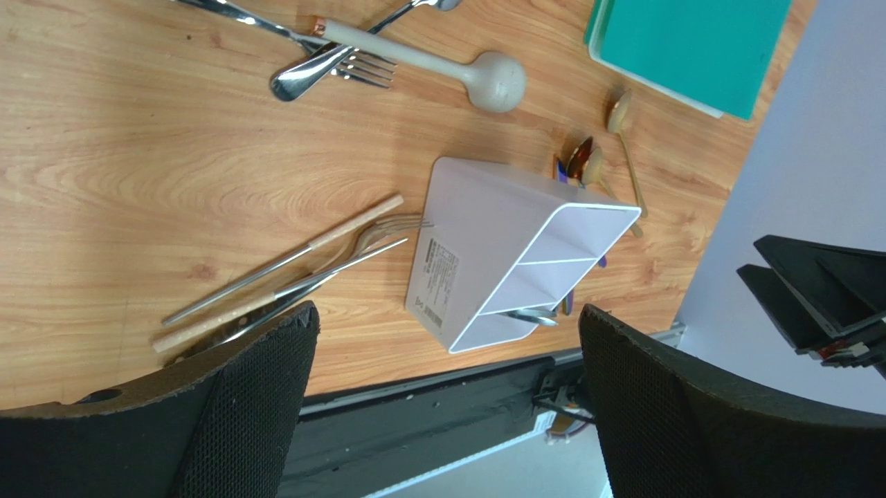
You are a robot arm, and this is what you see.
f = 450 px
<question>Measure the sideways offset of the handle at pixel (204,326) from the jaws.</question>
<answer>Left 16.4cm</answer>
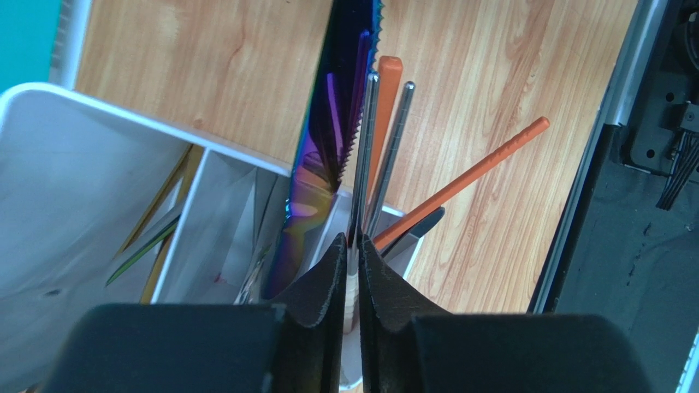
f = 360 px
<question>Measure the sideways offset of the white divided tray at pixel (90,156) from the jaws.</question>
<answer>Left 10.1cm</answer>
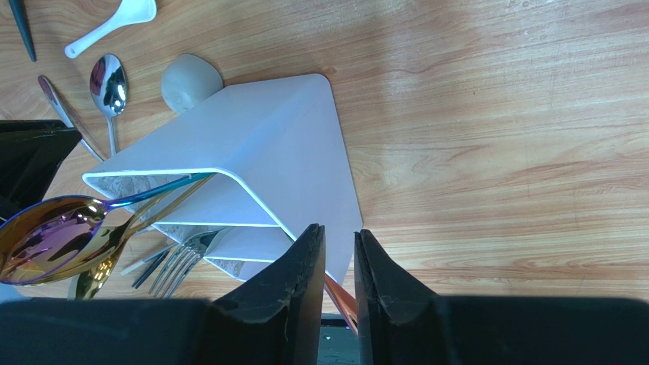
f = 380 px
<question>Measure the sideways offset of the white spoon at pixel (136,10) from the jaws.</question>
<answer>Left 14.8cm</answer>
